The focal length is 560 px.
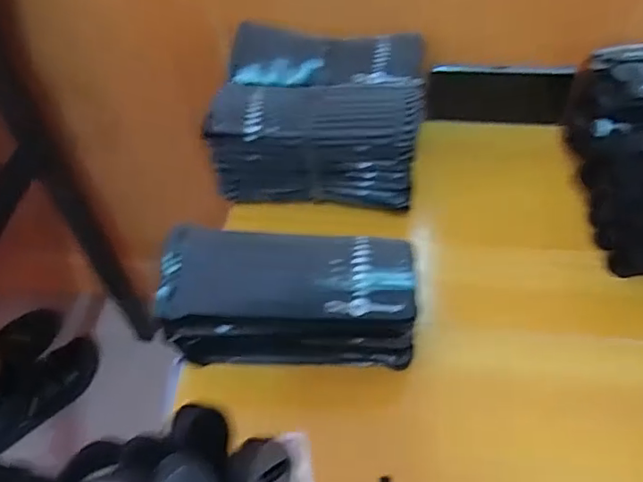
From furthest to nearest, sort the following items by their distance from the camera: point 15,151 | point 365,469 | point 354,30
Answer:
point 354,30, point 15,151, point 365,469

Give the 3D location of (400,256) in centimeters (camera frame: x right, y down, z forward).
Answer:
(6.3, 1.2, 44.3)

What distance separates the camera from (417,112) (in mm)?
501

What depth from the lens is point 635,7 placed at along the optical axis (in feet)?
3.41

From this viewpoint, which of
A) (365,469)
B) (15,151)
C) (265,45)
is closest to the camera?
(365,469)

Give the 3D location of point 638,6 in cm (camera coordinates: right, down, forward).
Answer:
(59.0, -43.7, 103.6)

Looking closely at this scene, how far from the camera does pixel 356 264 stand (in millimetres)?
438

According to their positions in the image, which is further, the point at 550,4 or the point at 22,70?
the point at 550,4

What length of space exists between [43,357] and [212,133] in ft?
2.64

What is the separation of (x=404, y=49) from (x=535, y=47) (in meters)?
0.63

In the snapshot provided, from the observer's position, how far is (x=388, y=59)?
58.0 cm

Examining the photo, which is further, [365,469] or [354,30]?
[354,30]

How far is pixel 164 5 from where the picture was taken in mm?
674

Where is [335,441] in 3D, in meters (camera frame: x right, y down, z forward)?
(0.013, 0.190, 0.526)

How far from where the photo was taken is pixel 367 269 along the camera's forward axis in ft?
1.43

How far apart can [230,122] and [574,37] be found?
85.7cm

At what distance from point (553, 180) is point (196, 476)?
53.7 cm

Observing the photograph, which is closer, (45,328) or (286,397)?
(286,397)

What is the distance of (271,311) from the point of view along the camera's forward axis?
0.44 m

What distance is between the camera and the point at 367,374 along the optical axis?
1.792 feet

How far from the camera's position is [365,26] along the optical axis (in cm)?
109.6

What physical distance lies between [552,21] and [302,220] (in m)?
0.82

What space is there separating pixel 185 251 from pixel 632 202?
15.60 inches
